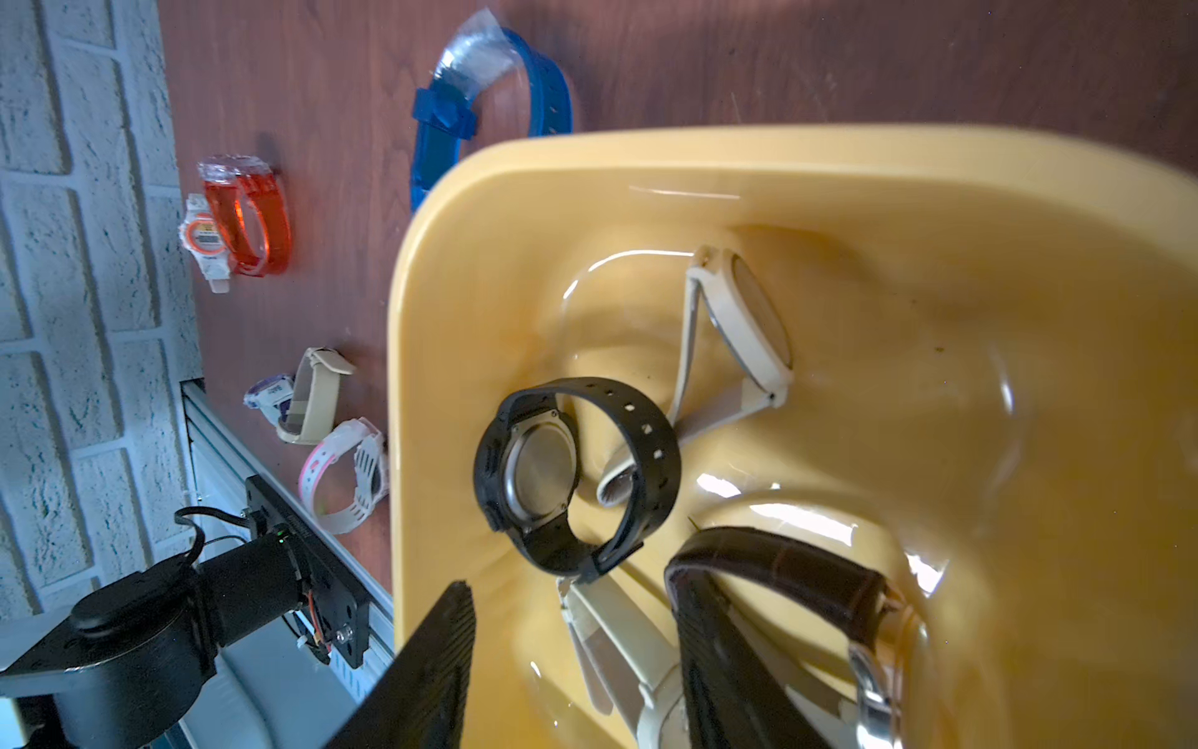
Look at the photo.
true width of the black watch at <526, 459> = 6.1 centimeters.
